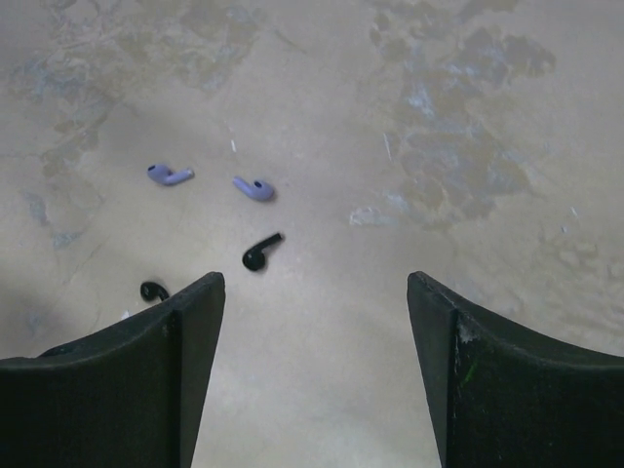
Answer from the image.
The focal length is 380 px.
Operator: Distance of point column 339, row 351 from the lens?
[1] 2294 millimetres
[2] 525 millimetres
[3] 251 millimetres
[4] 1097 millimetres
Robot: [3] 251 millimetres
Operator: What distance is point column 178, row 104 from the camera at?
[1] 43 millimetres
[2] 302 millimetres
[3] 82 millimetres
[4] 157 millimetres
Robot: [2] 302 millimetres
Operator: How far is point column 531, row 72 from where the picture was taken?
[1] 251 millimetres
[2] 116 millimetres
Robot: [1] 251 millimetres
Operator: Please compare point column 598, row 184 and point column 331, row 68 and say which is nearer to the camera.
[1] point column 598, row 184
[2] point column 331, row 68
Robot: [1] point column 598, row 184
